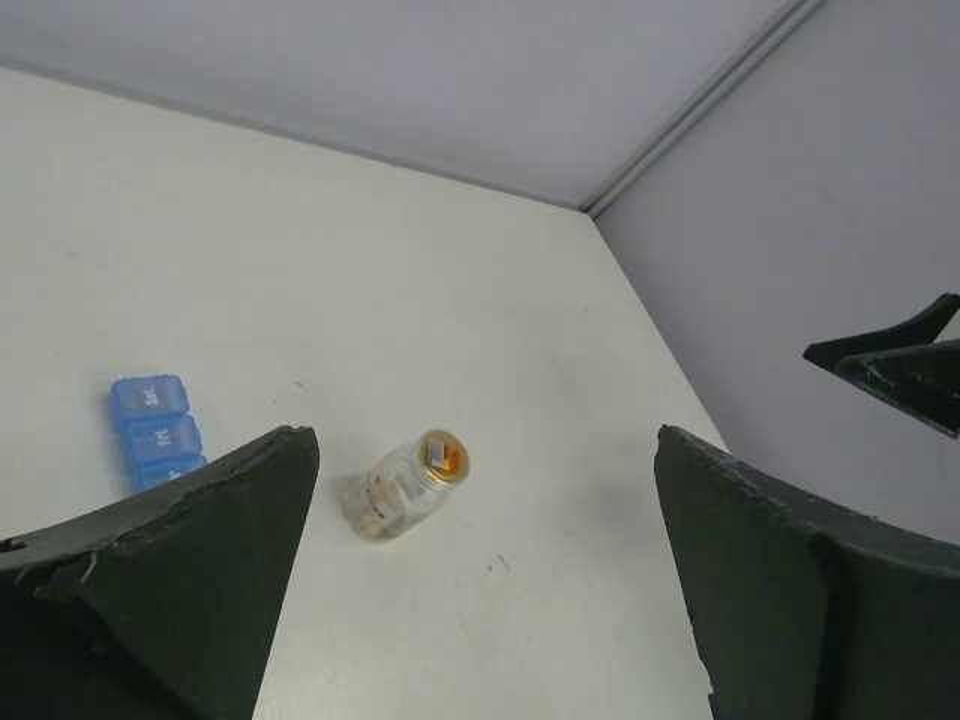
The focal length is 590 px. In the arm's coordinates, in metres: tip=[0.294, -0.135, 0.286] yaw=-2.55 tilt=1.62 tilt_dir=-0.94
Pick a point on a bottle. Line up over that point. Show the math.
Bottle: pixel (408, 486)
Spot straight below the gripper: (186, 680)
Error right in the picture: about 0.081 m
Error up in the picture: about 0.111 m
Picture right, in the arm's axes = (cos(yaw), sin(yaw)) = (cos(-2.55), sin(-2.55)) = (-0.830, -0.558)
Picture up, in the arm's axes = (-sin(yaw), cos(yaw)) = (0.558, -0.830)
Move = error right * picture right + error up * picture up = 0.081 * (-0.830, -0.558) + 0.111 * (0.558, -0.830) = (-0.005, -0.137) m
Target = tip + move = (0.294, -0.135) + (-0.005, -0.137) = (0.289, -0.272) m
Distance to move = sqrt((-0.005)^2 + (-0.137)^2) = 0.137 m
Lined up before moving (within 0.02 m)? 0.137 >= 0.02, so no
